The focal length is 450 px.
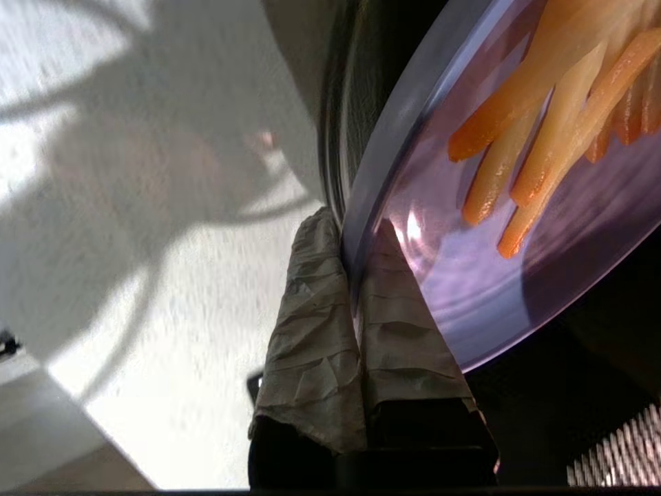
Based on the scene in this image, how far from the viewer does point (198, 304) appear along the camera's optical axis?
0.877ft

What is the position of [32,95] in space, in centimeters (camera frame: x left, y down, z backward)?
(11.1, -5.7, -16.1)

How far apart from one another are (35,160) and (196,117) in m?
0.07

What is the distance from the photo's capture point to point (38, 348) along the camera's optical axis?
225 mm

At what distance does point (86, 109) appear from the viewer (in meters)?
0.17

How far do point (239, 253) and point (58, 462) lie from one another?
5.994ft

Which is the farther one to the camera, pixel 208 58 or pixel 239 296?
pixel 239 296

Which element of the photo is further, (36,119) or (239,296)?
(239,296)

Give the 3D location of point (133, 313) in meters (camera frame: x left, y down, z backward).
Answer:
(0.111, 0.037, -0.246)

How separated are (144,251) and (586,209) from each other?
0.690 ft

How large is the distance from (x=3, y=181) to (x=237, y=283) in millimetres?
134

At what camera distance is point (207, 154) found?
0.21 m

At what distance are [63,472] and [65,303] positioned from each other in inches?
73.77

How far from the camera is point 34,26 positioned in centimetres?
15.0

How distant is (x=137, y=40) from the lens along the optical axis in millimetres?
168

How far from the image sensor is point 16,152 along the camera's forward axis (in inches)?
6.64

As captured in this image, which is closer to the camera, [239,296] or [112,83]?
[112,83]

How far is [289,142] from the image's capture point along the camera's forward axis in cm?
22.9

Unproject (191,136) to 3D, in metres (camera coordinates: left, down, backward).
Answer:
(0.064, -0.051, -0.201)

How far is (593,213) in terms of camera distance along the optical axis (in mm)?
211

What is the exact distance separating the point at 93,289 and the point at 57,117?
0.09 meters
